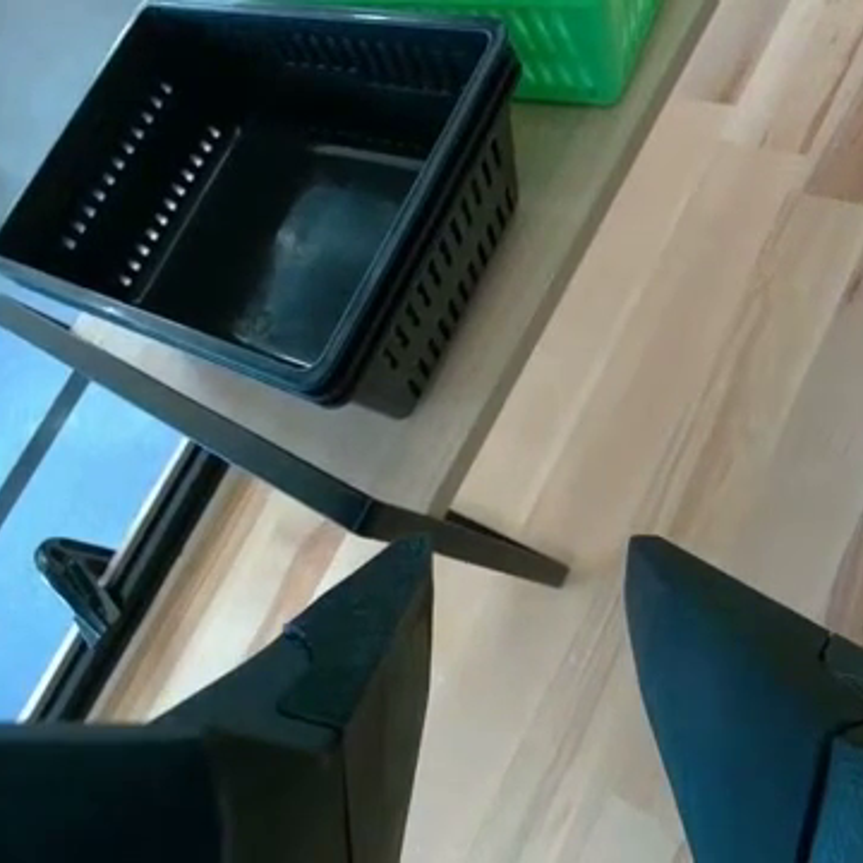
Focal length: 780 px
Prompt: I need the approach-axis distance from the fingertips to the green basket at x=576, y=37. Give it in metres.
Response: Still 0.164 m.

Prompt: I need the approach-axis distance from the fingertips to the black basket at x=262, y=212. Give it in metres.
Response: Still 0.210 m.

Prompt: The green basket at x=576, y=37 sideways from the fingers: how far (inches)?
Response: 0.8 in to the right, approximately.

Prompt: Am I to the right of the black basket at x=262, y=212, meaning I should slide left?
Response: Yep.

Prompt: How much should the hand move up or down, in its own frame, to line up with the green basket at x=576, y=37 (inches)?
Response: In the gripper's frame, the vertical correction needed to align with the green basket at x=576, y=37 is 3.5 in up.

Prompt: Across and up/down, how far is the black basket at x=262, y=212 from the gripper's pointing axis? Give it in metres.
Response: Move 0.091 m to the left and 0.036 m up.

